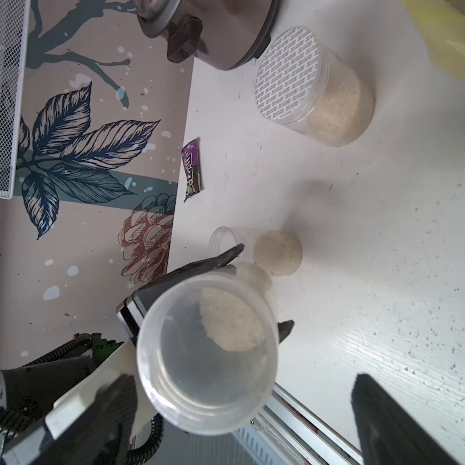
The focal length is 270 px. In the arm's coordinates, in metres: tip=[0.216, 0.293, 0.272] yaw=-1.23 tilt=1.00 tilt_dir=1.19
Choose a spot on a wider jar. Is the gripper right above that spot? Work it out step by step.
Wider jar: pixel (313, 96)
Where the gripper would land: (252, 385)
Gap right in the picture ≈ -0.063 m (as if seen from straight overhead; perspective puts the point's pixel right of the landing spot)
Gap up in the picture ≈ 0.194 m
Picture right, in the arm's axes = (cos(yaw), sin(yaw)) = (cos(-1.23), sin(-1.23)) = (0.334, -0.942)
Picture up, in the arm's axes = (-sin(yaw), cos(yaw)) = (0.942, 0.334)
Move = gap right × picture right + gap up × picture up = -0.063 × (0.334, -0.942) + 0.194 × (0.942, 0.334) = (0.162, 0.124) m
New position = tip + move = (0.216, 0.293) + (0.162, 0.124) = (0.378, 0.417) m
Length of the move = √(0.162² + 0.124²) = 0.204 m
Lined up (within 0.02 m)? 0.204 ≥ 0.02, so no
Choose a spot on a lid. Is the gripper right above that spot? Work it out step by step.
Lid: pixel (287, 75)
Where the gripper would land: (252, 385)
Gap right in the picture ≈ -0.085 m (as if seen from straight overhead; perspective puts the point's pixel right of the landing spot)
Gap up in the picture ≈ 0.221 m
Picture right, in the arm's axes = (cos(yaw), sin(yaw)) = (cos(-1.23), sin(-1.23)) = (0.334, -0.942)
Picture up, in the arm's axes = (-sin(yaw), cos(yaw)) = (0.942, 0.334)
Move = gap right × picture right + gap up × picture up = -0.085 × (0.334, -0.942) + 0.221 × (0.942, 0.334) = (0.180, 0.154) m
New position = tip + move = (0.216, 0.293) + (0.180, 0.154) = (0.396, 0.447) m
Length of the move = √(0.180² + 0.154²) = 0.237 m
Lined up (within 0.02 m)? 0.237 ≥ 0.02, so no
